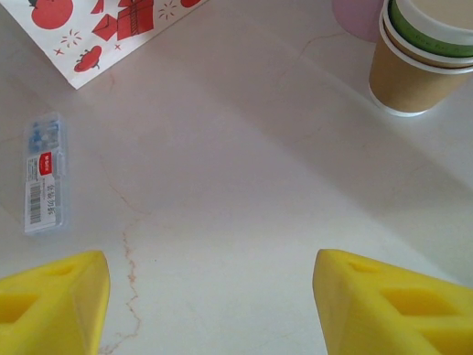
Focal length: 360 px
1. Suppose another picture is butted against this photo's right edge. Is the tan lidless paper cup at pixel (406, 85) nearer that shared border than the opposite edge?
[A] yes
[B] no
[A]
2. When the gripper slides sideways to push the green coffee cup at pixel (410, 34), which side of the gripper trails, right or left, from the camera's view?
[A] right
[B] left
[B]
